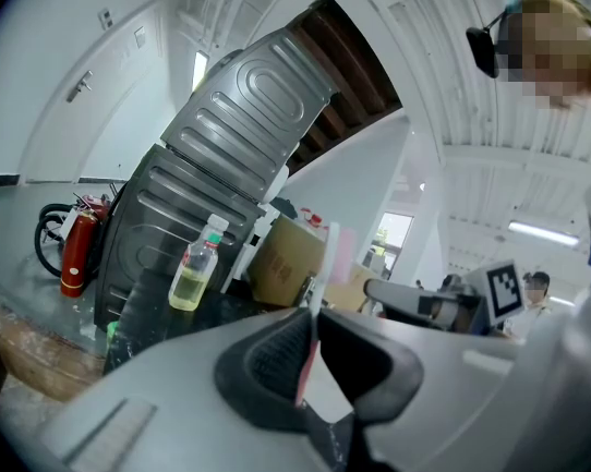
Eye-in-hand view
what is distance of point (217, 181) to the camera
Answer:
The camera is 594 mm from point (217, 181).
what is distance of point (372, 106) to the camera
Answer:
The camera is 1328 mm from point (372, 106).
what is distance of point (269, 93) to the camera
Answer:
The camera is 575 mm from point (269, 93).
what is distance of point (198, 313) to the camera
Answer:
The camera is 318 mm from point (198, 313).
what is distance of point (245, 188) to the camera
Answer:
The camera is 658 mm from point (245, 188).
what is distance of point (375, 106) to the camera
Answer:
The camera is 1308 mm from point (375, 106).
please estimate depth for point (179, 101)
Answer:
Roughly 2564 mm from the viewpoint.
